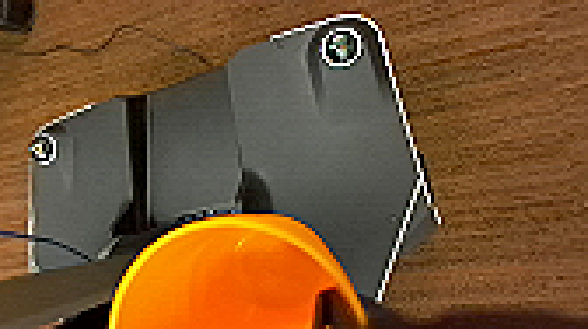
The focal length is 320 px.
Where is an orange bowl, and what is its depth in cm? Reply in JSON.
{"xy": [232, 274], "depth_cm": 16.1}
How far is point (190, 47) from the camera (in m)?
0.744
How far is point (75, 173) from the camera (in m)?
0.547
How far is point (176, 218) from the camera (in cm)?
50.5
